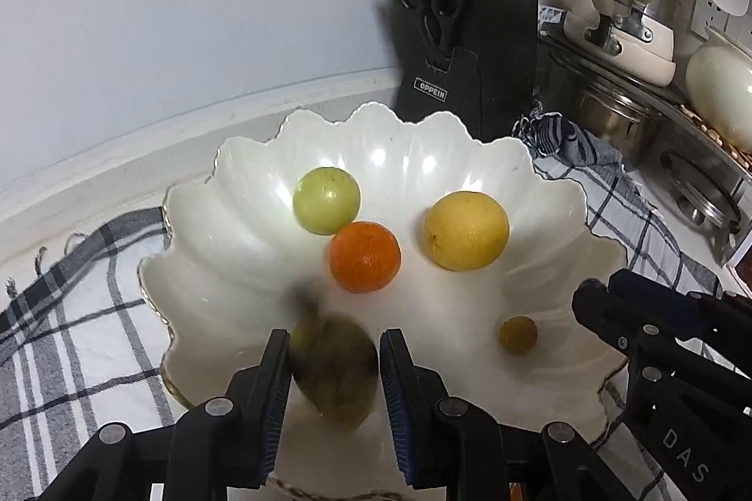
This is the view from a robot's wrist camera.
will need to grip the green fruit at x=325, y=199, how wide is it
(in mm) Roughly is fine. 48
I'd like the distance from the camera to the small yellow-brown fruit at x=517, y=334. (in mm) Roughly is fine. 195
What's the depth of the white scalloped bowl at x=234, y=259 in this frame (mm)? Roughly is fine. 232
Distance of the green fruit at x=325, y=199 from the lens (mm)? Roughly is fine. 244
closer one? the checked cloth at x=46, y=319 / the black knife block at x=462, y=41 checked cloth
